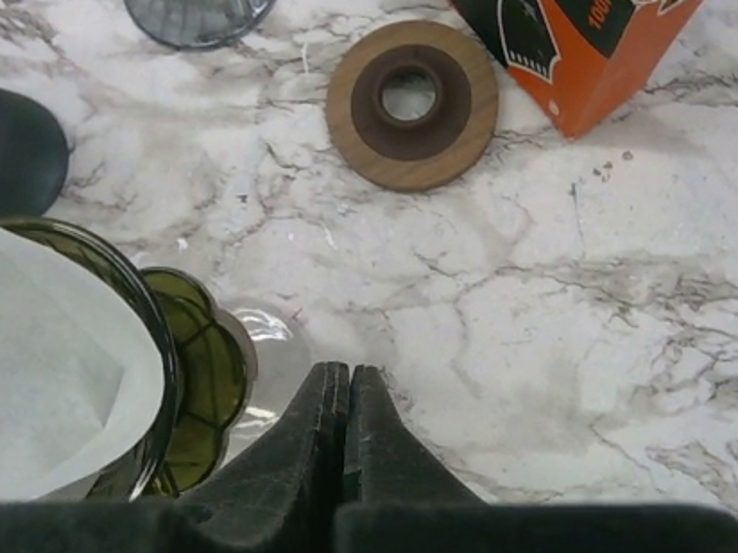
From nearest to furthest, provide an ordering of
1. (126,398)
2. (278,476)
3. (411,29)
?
(278,476) < (126,398) < (411,29)

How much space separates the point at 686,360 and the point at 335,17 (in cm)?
28.8

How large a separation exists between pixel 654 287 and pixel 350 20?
23.9 cm

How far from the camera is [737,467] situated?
0.365 m

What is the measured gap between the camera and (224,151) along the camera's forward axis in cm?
43.6

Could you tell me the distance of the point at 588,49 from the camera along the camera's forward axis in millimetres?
314

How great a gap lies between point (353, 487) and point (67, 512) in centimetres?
5.3

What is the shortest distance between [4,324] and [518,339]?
0.868 feet

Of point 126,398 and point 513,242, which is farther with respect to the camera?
point 513,242

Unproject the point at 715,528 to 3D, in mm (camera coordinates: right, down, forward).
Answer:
(16, 12, 32)

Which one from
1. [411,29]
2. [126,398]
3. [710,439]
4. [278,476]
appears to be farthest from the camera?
[411,29]

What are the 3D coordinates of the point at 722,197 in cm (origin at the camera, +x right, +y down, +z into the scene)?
(19.5, -4.3, 38.3)

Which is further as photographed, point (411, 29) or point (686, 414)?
point (411, 29)

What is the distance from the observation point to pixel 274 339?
41.6cm

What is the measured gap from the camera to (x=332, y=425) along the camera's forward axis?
0.107 metres

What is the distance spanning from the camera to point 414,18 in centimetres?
42.6

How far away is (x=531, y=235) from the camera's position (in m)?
0.398

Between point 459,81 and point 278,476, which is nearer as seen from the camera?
point 278,476

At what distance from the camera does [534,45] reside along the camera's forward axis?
0.361 metres

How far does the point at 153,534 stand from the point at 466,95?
1.278ft

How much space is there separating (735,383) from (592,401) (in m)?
0.076

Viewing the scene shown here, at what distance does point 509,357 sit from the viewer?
1.286 feet

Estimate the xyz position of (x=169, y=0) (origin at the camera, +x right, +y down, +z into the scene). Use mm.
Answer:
(-128, -177, 453)
